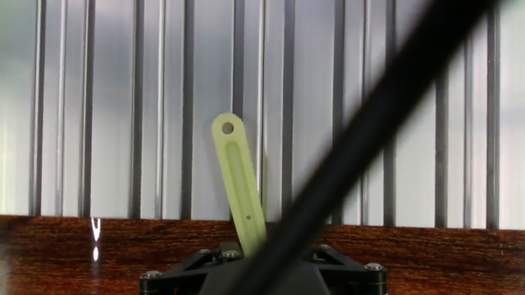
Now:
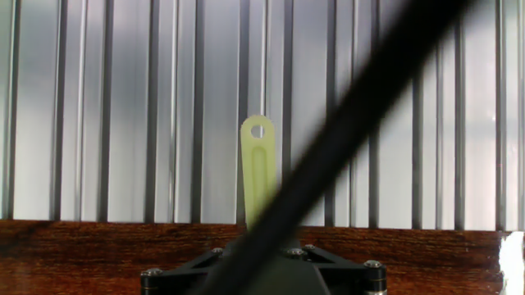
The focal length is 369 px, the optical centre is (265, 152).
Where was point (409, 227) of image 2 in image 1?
[432, 225]
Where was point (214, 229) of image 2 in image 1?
[206, 226]
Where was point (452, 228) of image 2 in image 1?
[483, 226]
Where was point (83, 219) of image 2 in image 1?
[64, 214]
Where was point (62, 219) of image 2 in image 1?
[43, 214]
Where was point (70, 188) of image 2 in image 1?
[51, 181]
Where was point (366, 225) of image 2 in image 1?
[380, 223]
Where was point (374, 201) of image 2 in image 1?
[390, 195]
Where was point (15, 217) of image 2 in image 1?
out of view
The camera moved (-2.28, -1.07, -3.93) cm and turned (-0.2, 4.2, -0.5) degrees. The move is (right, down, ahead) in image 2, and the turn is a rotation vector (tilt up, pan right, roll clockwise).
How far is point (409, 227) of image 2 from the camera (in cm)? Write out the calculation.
Same point in image 1: (432, 225)
Lens distortion: small
Without the rotation = (432, 225) rotated by (0.2, -4.2, 0.5) degrees = (400, 223)
Disparity in x = 400 - 409 = -9 px, too small to triangulate
Depth: about 33.6 cm
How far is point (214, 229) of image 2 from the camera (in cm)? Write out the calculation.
Same point in image 1: (206, 226)
Lens distortion: small
Without the rotation = (206, 226) rotated by (0.2, -4.2, 0.5) degrees = (177, 225)
Disparity in x = 177 - 214 = -37 px
Pixels from centre = 177 - 265 = -88 px
Depth = (focal length * move right - pixels from centre * move ahead) / disparity = (369 * (-2.28) - (-88) * (-3.93)) / (-37) = (-841.32 - 345.84) / (-37) = -1187.16 / (-37) = 32.1 cm
